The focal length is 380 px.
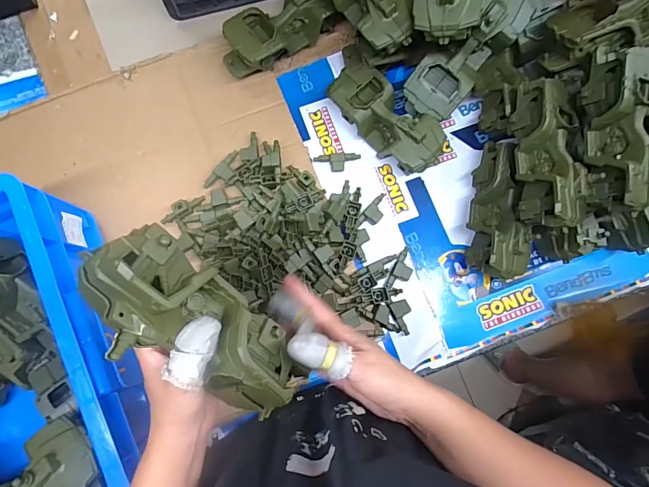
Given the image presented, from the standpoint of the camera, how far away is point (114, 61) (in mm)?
579

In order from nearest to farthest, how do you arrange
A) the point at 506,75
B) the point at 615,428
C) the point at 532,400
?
the point at 506,75 < the point at 615,428 < the point at 532,400

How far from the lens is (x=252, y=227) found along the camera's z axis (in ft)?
1.689

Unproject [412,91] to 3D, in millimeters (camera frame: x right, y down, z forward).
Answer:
(120, -209, 531)

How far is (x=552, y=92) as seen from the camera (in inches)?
17.86

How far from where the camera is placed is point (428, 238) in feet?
1.833

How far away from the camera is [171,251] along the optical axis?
26.6 centimetres

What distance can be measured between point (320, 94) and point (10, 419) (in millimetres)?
648

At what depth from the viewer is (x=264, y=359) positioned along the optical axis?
0.961 feet

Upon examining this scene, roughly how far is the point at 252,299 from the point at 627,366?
704 millimetres

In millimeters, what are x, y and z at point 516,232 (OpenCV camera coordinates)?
(239, -14, 489)

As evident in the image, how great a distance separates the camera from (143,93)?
569 millimetres

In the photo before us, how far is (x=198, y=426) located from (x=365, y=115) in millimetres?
433

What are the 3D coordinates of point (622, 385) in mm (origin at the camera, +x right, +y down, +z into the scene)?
(557, 266, 744)

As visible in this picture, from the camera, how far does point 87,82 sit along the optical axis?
0.569 meters

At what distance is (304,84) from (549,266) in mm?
446

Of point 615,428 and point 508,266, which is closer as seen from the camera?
point 508,266

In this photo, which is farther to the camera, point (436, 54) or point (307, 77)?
point (307, 77)

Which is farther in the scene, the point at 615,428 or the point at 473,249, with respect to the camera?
the point at 615,428

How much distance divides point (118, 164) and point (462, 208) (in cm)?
51.1

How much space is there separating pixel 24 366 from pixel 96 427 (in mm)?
168

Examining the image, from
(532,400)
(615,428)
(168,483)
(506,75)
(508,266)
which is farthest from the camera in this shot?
(532,400)

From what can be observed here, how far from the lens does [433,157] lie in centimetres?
52.8
